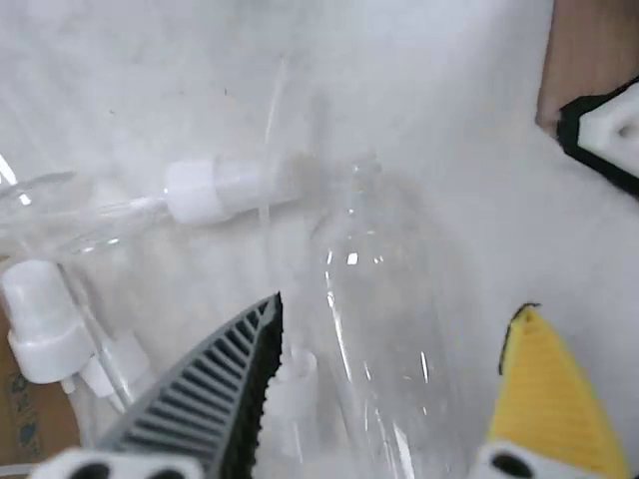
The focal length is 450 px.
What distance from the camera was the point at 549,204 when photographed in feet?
0.49

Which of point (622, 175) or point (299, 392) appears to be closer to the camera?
point (622, 175)

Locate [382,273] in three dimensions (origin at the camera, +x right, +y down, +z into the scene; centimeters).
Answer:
(2.3, 1.2, 16.7)

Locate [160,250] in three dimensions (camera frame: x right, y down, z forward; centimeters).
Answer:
(-6.5, 0.4, 18.2)

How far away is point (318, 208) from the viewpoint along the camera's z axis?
16.5 cm

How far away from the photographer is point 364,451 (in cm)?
19.0

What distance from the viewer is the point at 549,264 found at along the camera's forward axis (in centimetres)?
15.5

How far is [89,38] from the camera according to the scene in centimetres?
16.4

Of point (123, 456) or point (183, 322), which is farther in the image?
point (183, 322)

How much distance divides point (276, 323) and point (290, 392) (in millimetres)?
79

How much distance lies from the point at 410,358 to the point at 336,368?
0.03m

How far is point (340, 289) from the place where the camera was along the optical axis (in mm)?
172

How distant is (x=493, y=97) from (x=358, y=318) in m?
0.09

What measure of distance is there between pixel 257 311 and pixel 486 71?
0.10m

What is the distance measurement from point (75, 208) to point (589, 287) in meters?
0.20

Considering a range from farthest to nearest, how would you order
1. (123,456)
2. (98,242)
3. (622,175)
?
(98,242) → (622,175) → (123,456)

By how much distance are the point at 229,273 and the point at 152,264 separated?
3.3cm

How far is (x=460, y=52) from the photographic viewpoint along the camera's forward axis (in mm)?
143

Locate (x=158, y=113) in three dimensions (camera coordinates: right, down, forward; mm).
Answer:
(-60, -48, 167)

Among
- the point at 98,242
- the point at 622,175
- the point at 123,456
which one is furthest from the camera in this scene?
the point at 98,242

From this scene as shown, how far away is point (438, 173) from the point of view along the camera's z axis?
0.505 feet

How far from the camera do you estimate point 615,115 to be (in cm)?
12.2
